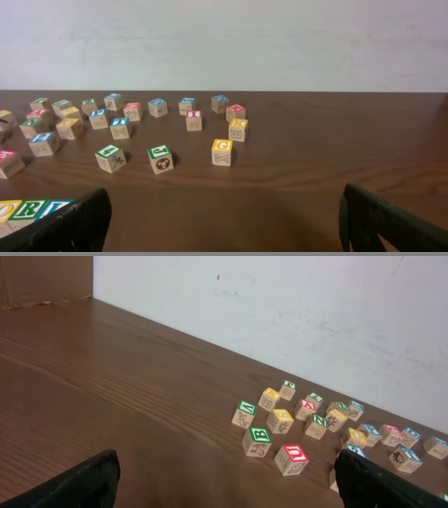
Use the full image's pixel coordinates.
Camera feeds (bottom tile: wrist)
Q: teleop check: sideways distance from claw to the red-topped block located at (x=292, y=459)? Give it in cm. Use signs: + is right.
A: 9
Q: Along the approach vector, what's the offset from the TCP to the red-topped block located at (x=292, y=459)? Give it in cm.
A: 16
